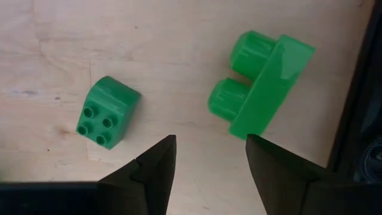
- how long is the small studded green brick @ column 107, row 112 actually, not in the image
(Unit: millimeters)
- 53 mm.
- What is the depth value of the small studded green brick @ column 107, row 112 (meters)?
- 0.149 m.
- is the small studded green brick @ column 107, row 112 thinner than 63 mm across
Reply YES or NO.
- YES.
